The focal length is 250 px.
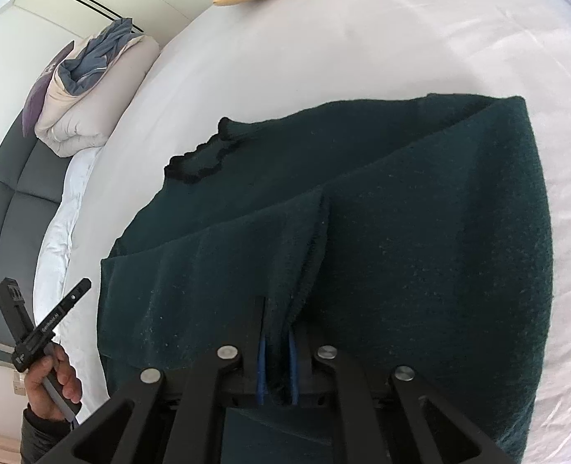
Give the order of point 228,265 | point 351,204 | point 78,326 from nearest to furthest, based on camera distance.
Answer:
point 351,204, point 228,265, point 78,326

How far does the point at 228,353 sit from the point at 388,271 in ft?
0.260

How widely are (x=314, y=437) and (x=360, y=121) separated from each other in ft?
0.635

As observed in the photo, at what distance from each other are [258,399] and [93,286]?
53.8 cm

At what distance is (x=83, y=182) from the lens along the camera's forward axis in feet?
2.869

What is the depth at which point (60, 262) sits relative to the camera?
28.92 inches

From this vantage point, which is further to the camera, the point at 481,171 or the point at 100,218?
the point at 100,218

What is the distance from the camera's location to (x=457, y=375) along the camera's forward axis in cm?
7.8

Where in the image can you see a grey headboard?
(5, 232)

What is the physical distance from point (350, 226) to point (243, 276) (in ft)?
0.253

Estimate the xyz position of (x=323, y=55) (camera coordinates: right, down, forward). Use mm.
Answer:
(43, -186, 220)

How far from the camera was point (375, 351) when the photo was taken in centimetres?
10.2

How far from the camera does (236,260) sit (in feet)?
0.561

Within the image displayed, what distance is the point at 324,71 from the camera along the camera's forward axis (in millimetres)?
211

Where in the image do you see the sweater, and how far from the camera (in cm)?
[418,248], 10.6 cm

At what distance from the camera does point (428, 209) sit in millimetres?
107

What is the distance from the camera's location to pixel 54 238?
77.6 centimetres

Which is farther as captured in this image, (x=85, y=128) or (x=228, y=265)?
(x=85, y=128)

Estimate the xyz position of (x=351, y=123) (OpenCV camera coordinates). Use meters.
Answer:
(0.044, -0.072, 0.154)
